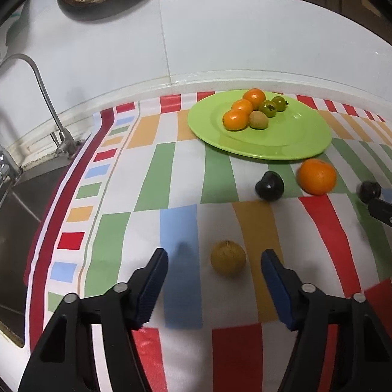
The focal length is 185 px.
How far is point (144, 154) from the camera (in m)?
0.233
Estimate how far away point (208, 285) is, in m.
0.131
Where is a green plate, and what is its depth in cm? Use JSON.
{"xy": [292, 141], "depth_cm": 22.6}
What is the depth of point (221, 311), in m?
0.118
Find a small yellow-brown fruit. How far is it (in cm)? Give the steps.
Position in the image: (227, 261)
Opposite edges: (210, 252), (245, 264)
Apparent size = sqrt((245 - 210)^2 + (264 - 252)^2) = 37 px
Actual size ≈ 2.6 cm
Distance from the camera = focal length * actual size / apparent size = 185 * 2.6 / 37 = 13.0 cm
